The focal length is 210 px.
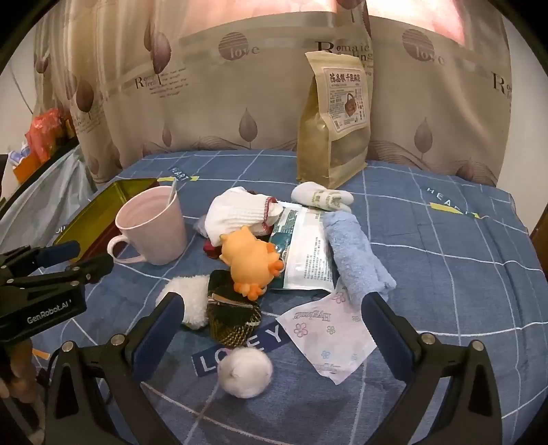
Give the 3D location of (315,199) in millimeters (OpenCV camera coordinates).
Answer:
(54, -43, 265)

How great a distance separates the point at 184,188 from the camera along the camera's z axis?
41.8 cm

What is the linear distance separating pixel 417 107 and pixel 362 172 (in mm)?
216

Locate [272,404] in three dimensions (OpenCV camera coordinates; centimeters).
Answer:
(-0.1, 14.6, 13.4)

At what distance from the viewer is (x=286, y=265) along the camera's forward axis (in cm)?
21.9

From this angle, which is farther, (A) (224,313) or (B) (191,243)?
(B) (191,243)

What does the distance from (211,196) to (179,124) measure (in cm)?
34.1

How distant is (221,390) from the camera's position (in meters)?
0.14

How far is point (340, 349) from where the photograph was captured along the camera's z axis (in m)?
0.16

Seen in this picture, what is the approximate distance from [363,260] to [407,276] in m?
0.09

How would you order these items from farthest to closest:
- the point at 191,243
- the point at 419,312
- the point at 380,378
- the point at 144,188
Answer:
the point at 144,188 → the point at 191,243 → the point at 419,312 → the point at 380,378

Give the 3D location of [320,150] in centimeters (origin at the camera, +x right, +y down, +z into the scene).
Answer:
(7.6, -13.2, 31.7)

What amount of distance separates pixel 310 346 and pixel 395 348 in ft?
0.36

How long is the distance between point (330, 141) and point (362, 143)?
0.418 feet

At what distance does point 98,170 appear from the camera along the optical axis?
1.987ft

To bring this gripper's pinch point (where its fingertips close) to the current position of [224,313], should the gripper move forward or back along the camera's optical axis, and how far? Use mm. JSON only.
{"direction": "forward", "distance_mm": 47}

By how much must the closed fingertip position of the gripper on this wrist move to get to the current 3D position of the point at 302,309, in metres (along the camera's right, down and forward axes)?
(0.027, 0.036, 0.058)

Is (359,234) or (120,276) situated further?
(120,276)

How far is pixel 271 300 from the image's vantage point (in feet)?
0.71

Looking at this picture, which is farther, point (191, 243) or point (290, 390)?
point (191, 243)

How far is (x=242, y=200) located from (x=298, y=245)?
0.289ft

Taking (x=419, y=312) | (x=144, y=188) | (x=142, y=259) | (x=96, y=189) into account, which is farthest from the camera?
(x=96, y=189)

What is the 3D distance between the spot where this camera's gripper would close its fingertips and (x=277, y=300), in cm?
9.4

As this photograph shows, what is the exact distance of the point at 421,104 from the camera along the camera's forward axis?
31.8 centimetres

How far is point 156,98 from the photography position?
18.64 inches

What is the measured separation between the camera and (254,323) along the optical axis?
188mm

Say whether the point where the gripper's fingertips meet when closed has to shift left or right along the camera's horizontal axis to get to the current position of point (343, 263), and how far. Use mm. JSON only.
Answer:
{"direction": "right", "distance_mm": 66}
